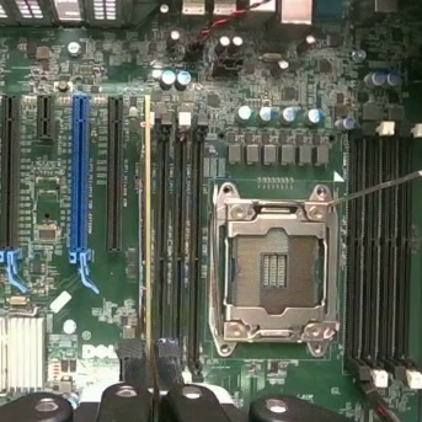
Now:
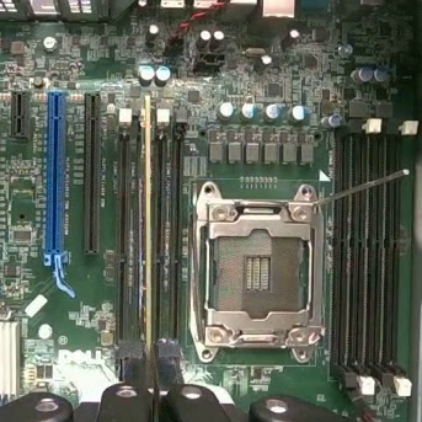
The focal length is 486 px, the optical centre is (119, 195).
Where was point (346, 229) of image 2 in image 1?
[359, 228]
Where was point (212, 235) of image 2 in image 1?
[230, 234]
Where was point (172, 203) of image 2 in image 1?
[192, 203]
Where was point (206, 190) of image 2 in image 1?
[224, 190]
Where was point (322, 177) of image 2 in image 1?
[337, 178]
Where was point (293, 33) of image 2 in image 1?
[309, 39]
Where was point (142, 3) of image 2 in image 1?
[163, 9]
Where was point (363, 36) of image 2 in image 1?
[376, 41]
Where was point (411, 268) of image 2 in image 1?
out of view
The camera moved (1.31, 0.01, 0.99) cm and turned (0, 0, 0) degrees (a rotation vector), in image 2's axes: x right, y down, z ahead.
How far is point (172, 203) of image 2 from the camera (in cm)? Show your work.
In image 1: (192, 203)
Lens distortion: small
Without the rotation = (192, 203) rotated by (0, 0, 0) degrees = (192, 203)
Parallax in x = 192 - 172 = 20 px
Pixels from centre = 192 - 119 = 73 px
Depth = (focal length * move right - pixels from centre * move ahead) / parallax = (486 * 1.31 - 73 * 0.99) / 20 = (636.66 - 72.27) / 20 = 564.39 / 20 = 28.2 cm
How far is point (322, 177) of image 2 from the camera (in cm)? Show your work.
In image 1: (337, 178)
Lens distortion: small
Without the rotation = (337, 178) rotated by (0, 0, 0) degrees = (337, 178)
Parallax in x = 337 - 322 = 15 px
Pixels from centre = 337 - 119 = 218 px
Depth = (focal length * move right - pixels from centre * move ahead) / parallax = (486 * 1.31 - 218 * 0.99) / 15 = (636.66 - 215.82) / 15 = 420.84 / 15 = 28.1 cm
